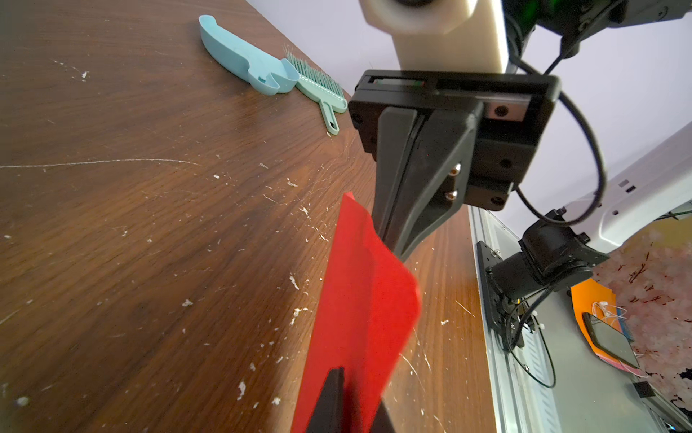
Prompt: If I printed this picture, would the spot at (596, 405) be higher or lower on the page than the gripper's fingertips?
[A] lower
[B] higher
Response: A

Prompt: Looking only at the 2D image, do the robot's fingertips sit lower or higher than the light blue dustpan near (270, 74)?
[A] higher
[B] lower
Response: B

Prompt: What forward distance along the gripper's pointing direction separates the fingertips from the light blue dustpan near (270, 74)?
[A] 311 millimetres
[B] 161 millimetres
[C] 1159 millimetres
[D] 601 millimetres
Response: A

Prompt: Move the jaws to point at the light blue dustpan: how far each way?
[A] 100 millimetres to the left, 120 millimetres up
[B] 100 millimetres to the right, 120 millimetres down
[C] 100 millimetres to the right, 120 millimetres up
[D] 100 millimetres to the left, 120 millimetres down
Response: A

